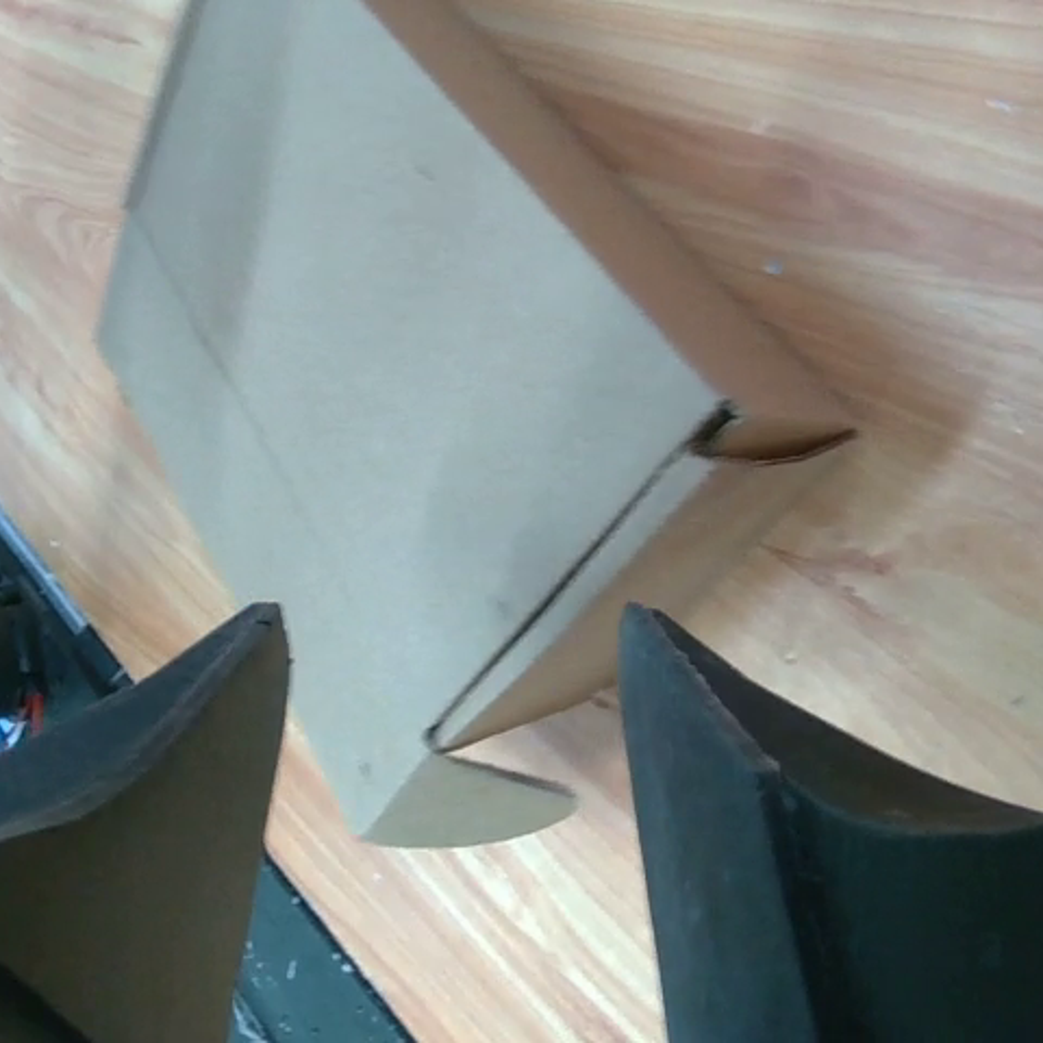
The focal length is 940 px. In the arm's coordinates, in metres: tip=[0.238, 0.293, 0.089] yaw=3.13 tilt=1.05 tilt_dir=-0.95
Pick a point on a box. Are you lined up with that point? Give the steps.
Box: pixel (489, 429)
Going straight down, the gripper lands at: (520, 606)
Error right in the picture: about -0.006 m
Error up in the picture: about 0.032 m
Picture right, in the arm's axes = (cos(yaw), sin(yaw)) = (cos(3.13), sin(3.13)) = (-1.000, 0.012)
Picture up, in the arm's axes = (-sin(yaw), cos(yaw)) = (-0.012, -1.000)
Move = error right * picture right + error up * picture up = -0.006 * (-1.000, 0.012) + 0.032 * (-0.012, -1.000) = (0.006, -0.032) m
New position = tip + move = (0.238, 0.293) + (0.006, -0.032) = (0.244, 0.261) m
Distance to move = sqrt(0.006^2 + (-0.032)^2) = 0.033 m
Lined up (within 0.02 m)? 0.033 >= 0.02, so no
